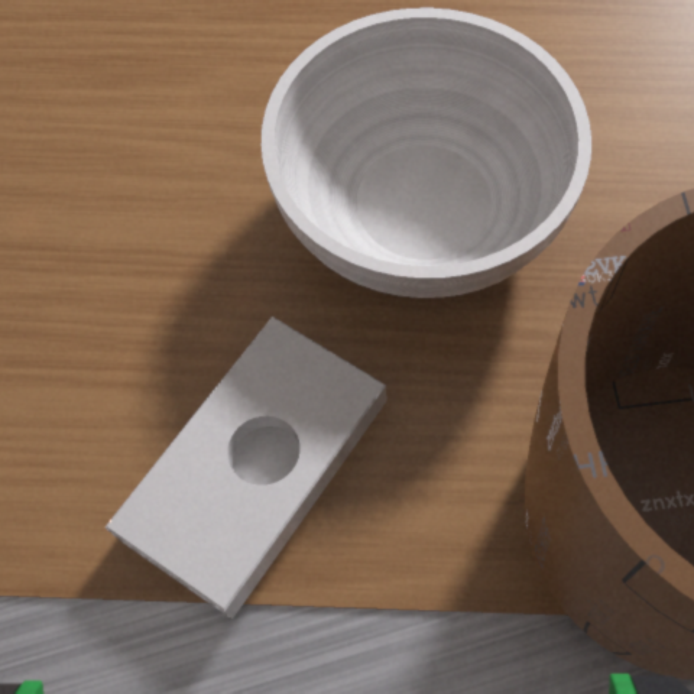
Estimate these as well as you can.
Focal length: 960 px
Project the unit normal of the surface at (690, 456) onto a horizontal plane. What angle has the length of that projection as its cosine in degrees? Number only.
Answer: 90
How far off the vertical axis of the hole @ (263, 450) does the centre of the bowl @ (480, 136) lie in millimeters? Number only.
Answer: 86
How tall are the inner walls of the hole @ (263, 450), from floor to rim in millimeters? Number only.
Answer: 8
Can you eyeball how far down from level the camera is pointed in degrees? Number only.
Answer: 65
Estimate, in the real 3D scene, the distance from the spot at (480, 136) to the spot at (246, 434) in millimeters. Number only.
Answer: 108
